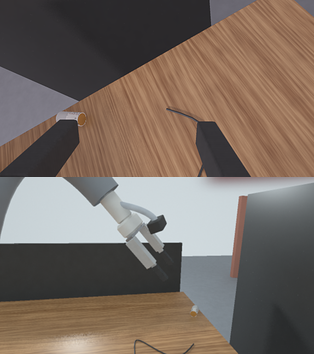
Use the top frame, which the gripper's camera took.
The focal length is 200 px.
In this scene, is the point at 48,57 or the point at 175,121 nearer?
the point at 175,121

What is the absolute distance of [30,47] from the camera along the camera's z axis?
1.981 ft

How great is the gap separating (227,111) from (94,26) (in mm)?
508

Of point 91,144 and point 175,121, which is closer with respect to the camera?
point 175,121

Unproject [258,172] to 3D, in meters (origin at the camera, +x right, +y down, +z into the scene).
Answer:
(0.142, 0.117, 0.276)

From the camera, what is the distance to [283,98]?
0.981 ft

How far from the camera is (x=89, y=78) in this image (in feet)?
2.784

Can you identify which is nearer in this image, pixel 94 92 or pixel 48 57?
pixel 48 57

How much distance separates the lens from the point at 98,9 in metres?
0.594

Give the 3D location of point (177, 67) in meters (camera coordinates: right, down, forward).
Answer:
(0.039, -0.040, 0.369)

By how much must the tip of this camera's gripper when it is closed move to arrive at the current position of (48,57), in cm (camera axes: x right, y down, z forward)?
(-35.3, -12.9, 55.7)

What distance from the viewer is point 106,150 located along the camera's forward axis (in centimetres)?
35.3

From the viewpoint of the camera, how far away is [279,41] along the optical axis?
13.04 inches

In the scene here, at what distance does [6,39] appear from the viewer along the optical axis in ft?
1.810

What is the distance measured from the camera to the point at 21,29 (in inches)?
21.54

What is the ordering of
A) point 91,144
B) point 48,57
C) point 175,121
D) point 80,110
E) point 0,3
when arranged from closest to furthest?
point 175,121, point 91,144, point 80,110, point 0,3, point 48,57

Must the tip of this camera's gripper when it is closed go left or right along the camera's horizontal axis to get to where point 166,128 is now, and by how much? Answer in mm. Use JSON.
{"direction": "right", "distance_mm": 27}

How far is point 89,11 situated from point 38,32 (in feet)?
0.521

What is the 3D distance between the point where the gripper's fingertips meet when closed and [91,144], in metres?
0.291

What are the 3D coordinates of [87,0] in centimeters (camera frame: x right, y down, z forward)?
(-19.5, -24.9, 55.5)

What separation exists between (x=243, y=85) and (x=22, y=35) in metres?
0.595

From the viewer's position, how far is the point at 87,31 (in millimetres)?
642

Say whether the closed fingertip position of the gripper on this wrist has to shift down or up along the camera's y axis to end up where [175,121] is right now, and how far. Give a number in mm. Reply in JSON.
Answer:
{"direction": "down", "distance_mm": 32}

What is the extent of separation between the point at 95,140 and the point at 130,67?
1.877 ft

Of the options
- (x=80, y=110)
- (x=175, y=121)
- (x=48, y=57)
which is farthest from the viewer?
(x=48, y=57)

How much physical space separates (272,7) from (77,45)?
576mm

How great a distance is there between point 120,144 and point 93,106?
3.88 inches
